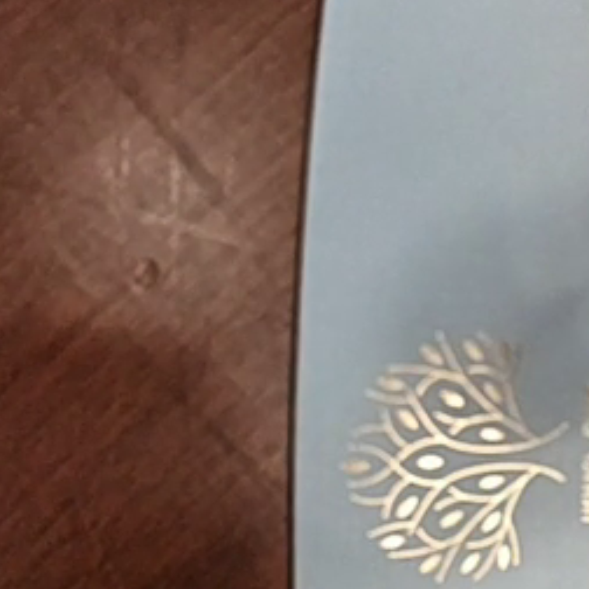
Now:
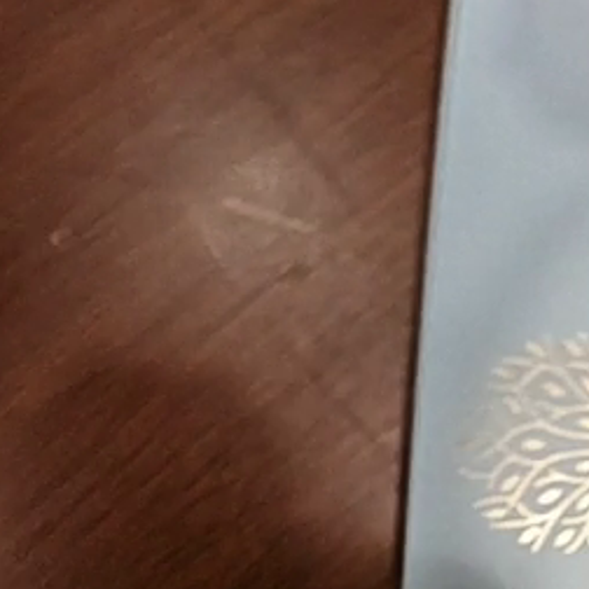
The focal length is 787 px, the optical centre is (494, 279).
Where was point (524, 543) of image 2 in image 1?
[426, 572]
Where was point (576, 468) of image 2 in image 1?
[480, 486]
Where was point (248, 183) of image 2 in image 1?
[95, 172]
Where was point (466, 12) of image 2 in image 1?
out of view
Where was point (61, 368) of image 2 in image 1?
out of view
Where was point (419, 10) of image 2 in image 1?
out of view
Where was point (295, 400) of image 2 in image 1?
[158, 425]
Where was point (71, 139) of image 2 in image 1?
out of view
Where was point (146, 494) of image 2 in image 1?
out of view
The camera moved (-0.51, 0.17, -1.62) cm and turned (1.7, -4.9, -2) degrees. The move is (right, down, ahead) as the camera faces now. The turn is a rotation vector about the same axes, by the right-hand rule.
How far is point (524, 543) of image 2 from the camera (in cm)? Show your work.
Same point in image 1: (426, 572)
Lens distortion: too large to triangulate
Depth by eye ≈ 11.0 cm
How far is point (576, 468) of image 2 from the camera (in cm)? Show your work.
Same point in image 1: (480, 486)
Lens distortion: small
Corrected for the turn = (480, 486) rotated by (-1.7, 4.9, 2) degrees = (540, 512)
Shift in y = 512 - 468 = 44 px
Pixels from centre = 512 - 279 = 233 px
Depth = (focal length · move down - pixels from centre · move ahead) / shift = (787 · 0.17 - 233 · (-1.62)) / 44 = (133.79 - (-377.46)) / 44 = 511.25 / 44 = 11.6 cm
